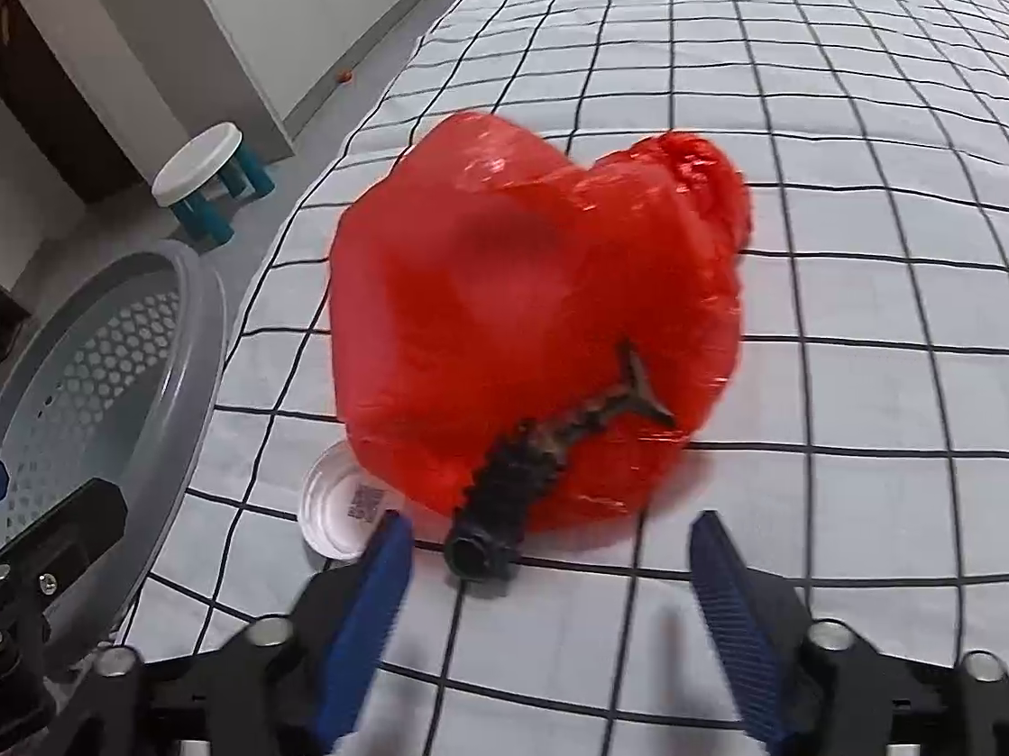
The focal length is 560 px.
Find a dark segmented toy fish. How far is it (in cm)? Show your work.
Location: (545, 466)
Edges: (449, 564), (645, 373)
Apparent size = sqrt((645 - 449)**2 + (564 - 373)**2) = 274 px
Physical size ~ 7.2 cm
Depth = focal length * physical size / apparent size = 560 * 7.2 / 274 = 14.7 cm
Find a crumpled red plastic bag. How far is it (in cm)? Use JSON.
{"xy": [535, 314], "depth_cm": 12.2}
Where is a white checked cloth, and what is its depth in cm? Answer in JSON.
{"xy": [949, 367], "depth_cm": 14.7}
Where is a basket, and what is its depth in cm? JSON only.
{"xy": [185, 359], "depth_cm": 20.1}
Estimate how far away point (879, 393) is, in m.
0.150
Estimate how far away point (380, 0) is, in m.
1.493
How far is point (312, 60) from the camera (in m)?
1.264
